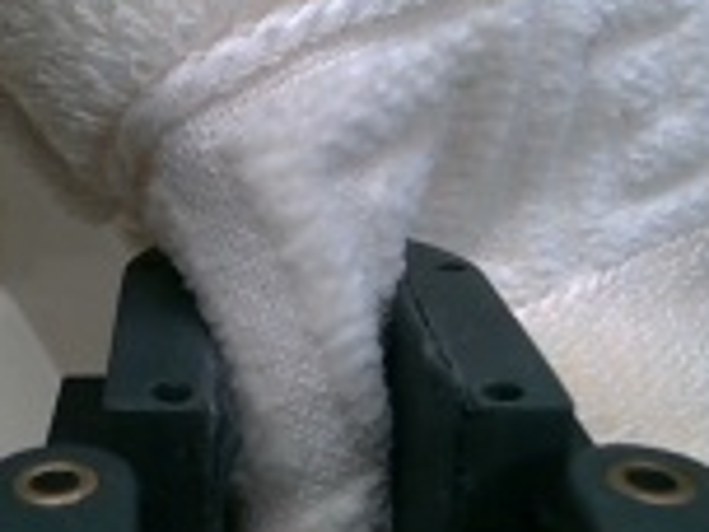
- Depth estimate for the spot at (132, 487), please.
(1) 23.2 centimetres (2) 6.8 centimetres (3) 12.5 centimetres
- (2)
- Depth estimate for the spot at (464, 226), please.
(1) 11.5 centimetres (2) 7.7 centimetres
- (1)
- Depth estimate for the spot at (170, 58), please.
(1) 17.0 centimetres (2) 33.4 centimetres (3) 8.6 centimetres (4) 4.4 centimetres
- (3)
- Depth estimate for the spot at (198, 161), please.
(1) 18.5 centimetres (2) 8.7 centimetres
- (2)
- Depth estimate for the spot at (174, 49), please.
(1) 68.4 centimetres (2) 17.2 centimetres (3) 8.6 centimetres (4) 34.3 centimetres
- (3)
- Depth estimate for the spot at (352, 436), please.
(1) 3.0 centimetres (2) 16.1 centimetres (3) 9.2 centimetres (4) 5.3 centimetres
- (3)
